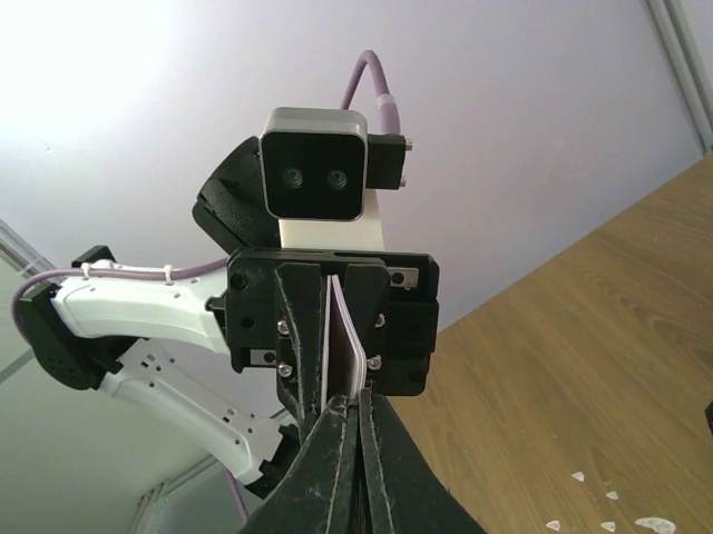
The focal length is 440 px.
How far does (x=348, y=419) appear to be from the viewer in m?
0.08

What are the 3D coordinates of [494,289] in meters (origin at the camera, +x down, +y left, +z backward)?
(0.038, -0.245, -0.785)

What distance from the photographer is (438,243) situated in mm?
749

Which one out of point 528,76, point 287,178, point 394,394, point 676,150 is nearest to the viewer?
point 287,178

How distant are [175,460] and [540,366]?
0.79 meters

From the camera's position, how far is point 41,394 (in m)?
0.85

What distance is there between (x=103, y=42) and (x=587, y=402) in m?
0.77

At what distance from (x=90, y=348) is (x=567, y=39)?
748mm

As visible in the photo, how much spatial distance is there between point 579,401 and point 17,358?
0.96 m

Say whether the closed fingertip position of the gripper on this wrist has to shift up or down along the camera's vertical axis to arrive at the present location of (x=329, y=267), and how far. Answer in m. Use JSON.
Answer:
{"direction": "up", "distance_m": 0.033}

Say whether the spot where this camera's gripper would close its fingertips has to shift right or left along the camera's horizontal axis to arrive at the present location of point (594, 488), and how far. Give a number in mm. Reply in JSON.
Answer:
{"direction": "right", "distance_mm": 217}

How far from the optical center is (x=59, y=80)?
608mm

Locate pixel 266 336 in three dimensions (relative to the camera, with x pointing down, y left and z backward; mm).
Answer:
(33, 44, -211)

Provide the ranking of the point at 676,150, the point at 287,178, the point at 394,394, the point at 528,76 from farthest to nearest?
the point at 676,150, the point at 528,76, the point at 394,394, the point at 287,178

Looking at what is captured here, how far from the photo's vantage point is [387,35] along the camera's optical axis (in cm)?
62.5

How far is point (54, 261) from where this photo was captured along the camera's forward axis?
2.325 feet

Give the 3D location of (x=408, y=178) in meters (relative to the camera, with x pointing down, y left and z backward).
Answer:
(-0.146, -0.081, -0.706)

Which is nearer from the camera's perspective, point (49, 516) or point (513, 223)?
point (513, 223)

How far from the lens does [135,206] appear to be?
684 millimetres

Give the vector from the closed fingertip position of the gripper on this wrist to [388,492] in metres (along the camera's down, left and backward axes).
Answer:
(-0.003, -0.003, 0.038)

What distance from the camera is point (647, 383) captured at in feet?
1.46

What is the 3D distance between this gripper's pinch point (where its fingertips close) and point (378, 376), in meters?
0.11

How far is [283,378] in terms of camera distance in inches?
7.51

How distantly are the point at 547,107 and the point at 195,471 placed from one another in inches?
37.71

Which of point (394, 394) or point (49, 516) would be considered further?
point (49, 516)

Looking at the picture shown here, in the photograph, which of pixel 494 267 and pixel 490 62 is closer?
pixel 490 62

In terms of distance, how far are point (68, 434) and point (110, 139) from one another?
2.062 ft
